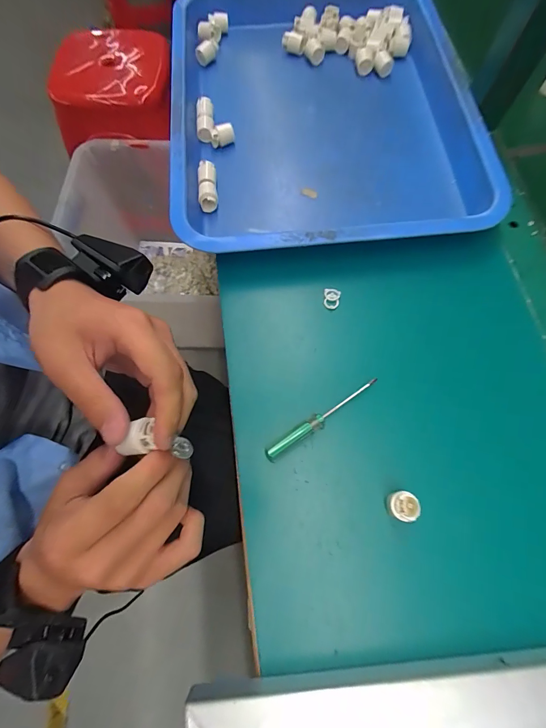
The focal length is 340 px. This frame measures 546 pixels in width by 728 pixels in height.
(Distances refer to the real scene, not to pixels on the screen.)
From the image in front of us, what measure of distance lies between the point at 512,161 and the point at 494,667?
52.5 centimetres

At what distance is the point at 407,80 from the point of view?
46.2 centimetres

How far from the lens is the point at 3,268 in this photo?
298 mm

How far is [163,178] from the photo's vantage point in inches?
38.11

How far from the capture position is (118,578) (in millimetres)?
205

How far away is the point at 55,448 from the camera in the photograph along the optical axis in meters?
0.335

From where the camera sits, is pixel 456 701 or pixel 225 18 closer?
pixel 456 701

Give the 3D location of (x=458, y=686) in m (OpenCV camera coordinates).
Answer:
(0.121, 0.210, 0.223)

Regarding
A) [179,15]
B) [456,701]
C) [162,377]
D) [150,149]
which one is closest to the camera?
[162,377]

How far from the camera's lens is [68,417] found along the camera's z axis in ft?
1.218

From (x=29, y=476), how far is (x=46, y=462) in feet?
0.057

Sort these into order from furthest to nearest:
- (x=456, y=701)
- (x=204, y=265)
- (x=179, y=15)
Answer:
(x=204, y=265) > (x=179, y=15) > (x=456, y=701)

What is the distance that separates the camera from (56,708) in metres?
0.817

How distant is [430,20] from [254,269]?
418mm

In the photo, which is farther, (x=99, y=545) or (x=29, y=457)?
(x=29, y=457)

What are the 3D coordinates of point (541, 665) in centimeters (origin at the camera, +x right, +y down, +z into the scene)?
(17.8, 20.1, 22.8)

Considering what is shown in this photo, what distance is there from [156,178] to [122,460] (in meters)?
0.986

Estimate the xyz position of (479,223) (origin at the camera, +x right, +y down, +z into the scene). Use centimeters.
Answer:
(20.0, -13.6, 33.3)

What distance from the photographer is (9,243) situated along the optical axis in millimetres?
288

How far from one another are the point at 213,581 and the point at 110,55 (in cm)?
153.7

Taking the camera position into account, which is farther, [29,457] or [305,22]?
[305,22]

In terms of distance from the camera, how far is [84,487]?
0.220 meters

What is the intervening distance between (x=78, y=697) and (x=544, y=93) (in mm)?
1480
